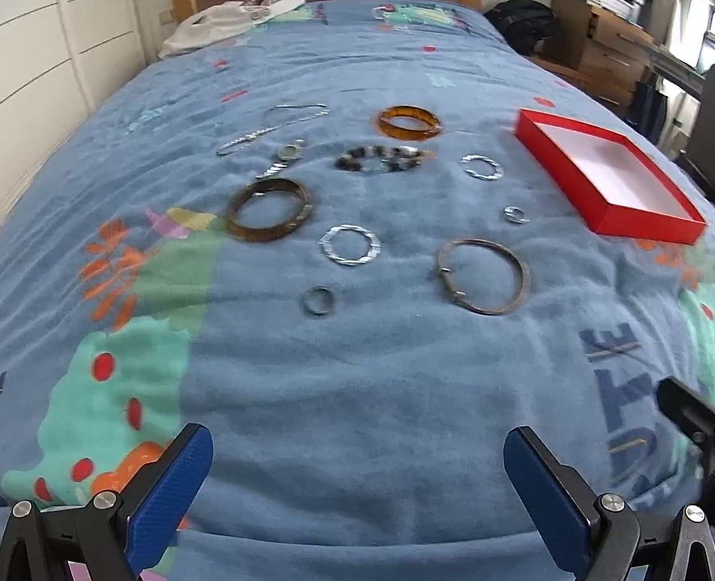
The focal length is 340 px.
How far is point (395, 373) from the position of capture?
0.638 ft

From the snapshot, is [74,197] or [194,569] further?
[74,197]

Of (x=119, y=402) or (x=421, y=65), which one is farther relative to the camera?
(x=421, y=65)

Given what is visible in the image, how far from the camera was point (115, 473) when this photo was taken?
0.15 metres

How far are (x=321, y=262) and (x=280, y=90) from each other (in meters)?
0.39

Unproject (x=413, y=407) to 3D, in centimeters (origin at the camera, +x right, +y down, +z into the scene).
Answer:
(3.1, 6.4, 18.1)

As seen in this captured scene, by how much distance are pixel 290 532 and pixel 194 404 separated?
0.10 metres

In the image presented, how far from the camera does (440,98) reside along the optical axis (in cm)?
45.2

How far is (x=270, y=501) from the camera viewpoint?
15.3cm

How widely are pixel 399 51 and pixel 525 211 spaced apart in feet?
2.15

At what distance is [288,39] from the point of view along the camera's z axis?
2.762 ft

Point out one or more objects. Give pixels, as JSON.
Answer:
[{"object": "thin metal bangle", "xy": [482, 275]}, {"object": "chain", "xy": [272, 128]}, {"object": "dark brown bangle", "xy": [269, 210]}, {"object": "beaded bracelet", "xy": [387, 156]}, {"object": "amber bangle", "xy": [410, 123]}, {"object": "small ring", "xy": [318, 302]}]

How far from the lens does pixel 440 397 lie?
0.603ft

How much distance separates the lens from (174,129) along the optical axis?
420 millimetres

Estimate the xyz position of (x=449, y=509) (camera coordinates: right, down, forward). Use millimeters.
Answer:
(49, 114, 150)

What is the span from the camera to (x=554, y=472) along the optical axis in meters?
0.07

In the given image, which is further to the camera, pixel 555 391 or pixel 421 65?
pixel 421 65

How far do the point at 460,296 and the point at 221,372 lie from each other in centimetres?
16.4
